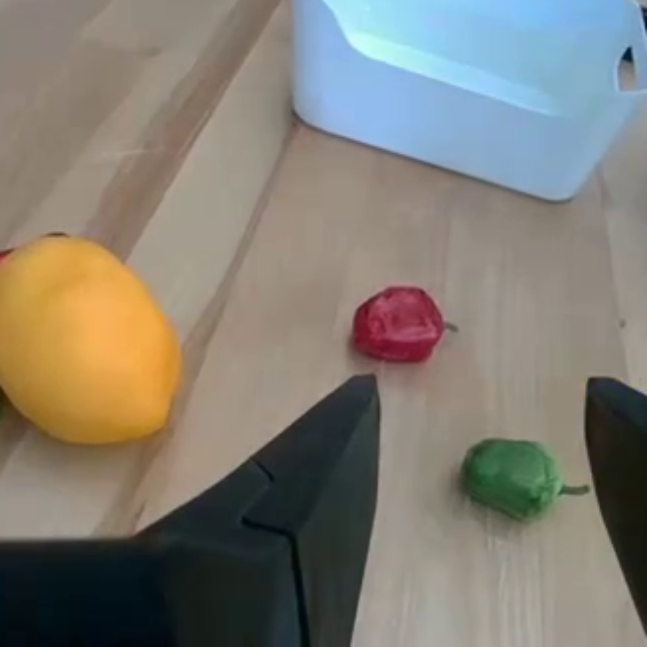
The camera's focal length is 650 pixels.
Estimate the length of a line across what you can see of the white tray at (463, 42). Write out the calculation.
True span ~ 18.4 cm
Edges: (293, 3), (638, 109)
Span in the image = sqrt((638 - 293)**2 + (109 - 3)**2) = 361 px
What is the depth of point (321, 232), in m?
0.32
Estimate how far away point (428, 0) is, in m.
0.42
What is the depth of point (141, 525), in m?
0.21
